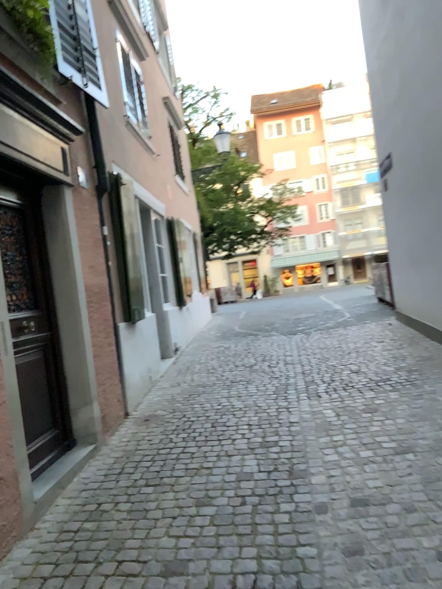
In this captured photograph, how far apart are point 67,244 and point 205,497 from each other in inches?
84.7

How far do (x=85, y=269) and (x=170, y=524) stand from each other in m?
2.19

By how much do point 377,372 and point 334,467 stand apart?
79.7 inches

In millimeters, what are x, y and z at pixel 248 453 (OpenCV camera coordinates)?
(196, 1131, 3396)

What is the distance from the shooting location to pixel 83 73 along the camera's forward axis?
4387 millimetres

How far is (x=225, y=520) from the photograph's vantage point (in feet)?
8.41

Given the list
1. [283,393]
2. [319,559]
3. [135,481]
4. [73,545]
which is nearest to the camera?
[319,559]

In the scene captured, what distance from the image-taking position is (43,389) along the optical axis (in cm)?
348

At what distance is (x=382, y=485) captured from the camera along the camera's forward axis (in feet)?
8.89

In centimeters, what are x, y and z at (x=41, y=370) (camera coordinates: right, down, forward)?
(-125, 58, 347)

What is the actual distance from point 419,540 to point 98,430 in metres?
2.58

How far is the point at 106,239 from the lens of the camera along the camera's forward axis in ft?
15.1

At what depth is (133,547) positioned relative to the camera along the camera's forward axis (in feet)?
7.93

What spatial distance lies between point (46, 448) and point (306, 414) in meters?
2.00

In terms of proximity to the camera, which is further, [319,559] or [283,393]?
[283,393]

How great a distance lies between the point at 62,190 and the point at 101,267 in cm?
81

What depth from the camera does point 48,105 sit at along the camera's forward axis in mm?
3391

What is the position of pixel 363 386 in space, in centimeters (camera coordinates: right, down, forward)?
(130, 89, 450)

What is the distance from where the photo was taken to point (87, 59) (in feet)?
15.0

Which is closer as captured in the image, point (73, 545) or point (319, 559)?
point (319, 559)

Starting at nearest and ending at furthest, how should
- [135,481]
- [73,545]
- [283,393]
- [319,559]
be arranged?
[319,559]
[73,545]
[135,481]
[283,393]

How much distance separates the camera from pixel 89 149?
4.46 metres
